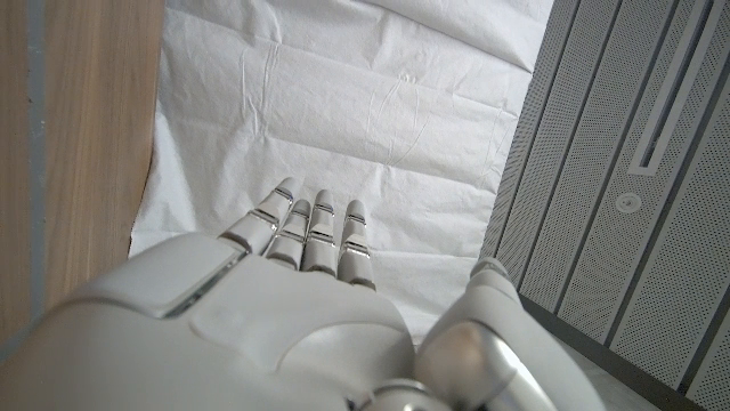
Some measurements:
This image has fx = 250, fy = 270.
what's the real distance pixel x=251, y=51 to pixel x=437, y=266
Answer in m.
0.680m

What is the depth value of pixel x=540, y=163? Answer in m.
1.323m

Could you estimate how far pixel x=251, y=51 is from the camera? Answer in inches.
19.8in

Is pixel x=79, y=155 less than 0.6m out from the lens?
Yes

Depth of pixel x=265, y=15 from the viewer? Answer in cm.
49.7cm

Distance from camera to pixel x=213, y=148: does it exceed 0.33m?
Yes

